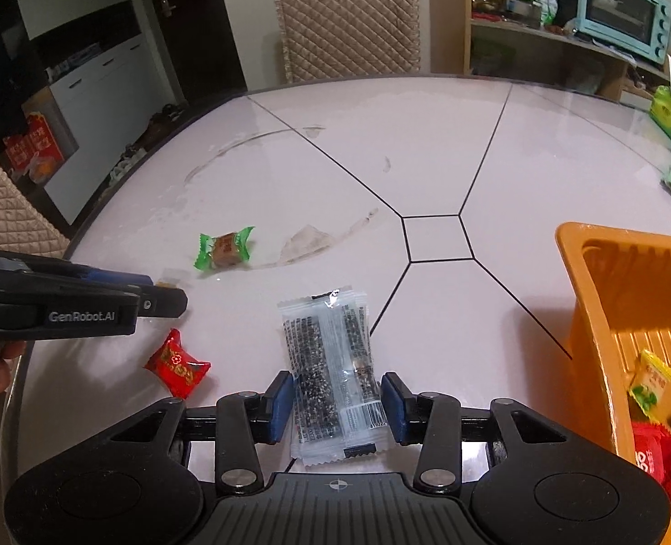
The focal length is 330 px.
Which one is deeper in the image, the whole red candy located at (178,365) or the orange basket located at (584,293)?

The whole red candy.

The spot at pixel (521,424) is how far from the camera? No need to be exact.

0.07 m.

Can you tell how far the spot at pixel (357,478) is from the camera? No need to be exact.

0.06 m.

